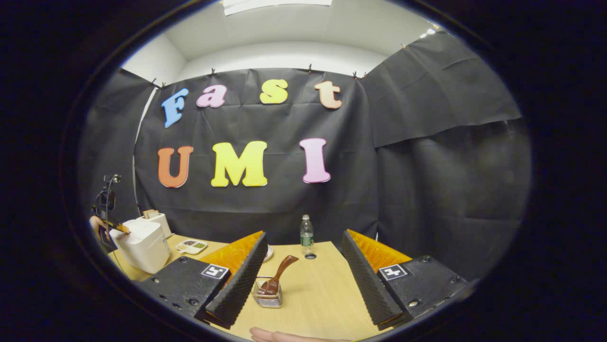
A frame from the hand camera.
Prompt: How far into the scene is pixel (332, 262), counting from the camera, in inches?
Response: 21.7 in

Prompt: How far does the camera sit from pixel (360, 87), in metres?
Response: 1.026 m

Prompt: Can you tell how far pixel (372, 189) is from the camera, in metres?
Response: 0.967 m

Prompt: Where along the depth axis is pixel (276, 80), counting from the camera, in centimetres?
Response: 96.3 cm

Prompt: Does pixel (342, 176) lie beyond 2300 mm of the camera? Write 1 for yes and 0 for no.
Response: 0

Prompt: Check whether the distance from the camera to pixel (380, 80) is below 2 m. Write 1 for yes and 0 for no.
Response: 1

